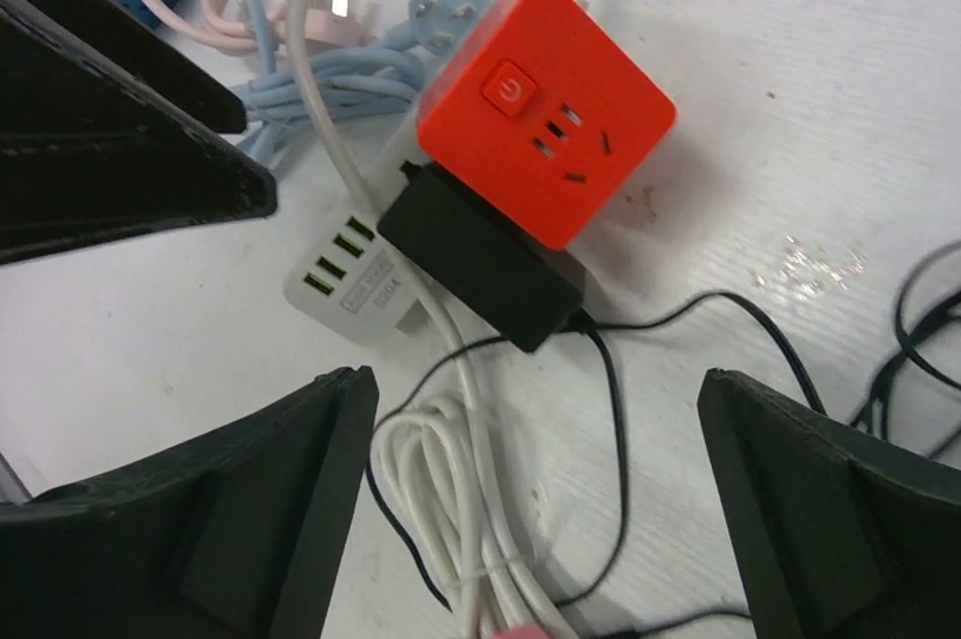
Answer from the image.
**With x increasing rightward in the image, would sorting the list [the plug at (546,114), the white power strip] by ascending x leave it unchanged?**
No.

**Turned a quarter turn clockwise, would the white power strip sit above the plug in the picture?**
Yes.

**Tearing strips off a print of this image starting at its top, which of the white power strip or the plug is torn away first?**
The plug.

**Pulled directly away from the camera, would the white power strip lead the way ahead of the plug?**
Yes.

